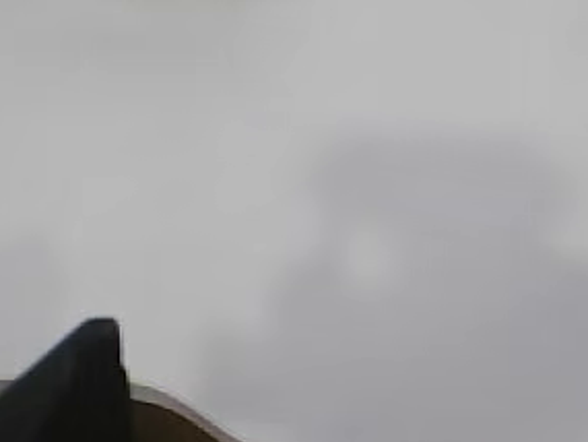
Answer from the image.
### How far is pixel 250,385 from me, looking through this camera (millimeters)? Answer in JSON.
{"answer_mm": 363}

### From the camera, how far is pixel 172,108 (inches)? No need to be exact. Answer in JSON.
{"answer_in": 17}

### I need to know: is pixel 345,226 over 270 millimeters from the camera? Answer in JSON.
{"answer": true}

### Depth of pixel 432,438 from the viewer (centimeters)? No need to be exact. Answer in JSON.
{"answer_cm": 35}

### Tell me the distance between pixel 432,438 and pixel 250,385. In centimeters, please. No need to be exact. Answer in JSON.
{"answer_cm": 7}

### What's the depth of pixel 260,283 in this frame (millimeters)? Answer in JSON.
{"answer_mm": 383}

